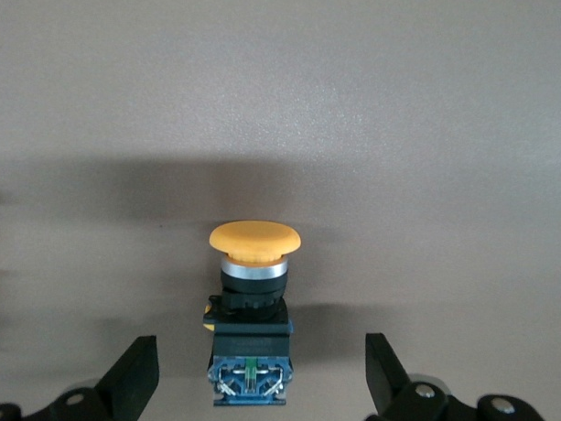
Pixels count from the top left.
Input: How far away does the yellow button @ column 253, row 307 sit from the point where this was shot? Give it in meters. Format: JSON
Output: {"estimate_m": 0.156}
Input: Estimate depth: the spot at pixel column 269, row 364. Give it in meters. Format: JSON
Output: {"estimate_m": 0.159}
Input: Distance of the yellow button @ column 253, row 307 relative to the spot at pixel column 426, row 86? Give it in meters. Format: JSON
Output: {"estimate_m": 0.132}
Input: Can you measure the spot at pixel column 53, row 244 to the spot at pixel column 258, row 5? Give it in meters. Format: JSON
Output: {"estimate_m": 0.144}
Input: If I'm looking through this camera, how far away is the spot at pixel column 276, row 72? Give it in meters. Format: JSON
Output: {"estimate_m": 0.161}
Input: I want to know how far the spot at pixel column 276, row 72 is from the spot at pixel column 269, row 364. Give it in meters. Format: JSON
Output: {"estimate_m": 0.132}
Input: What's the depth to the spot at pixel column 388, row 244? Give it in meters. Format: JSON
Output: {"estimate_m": 0.180}
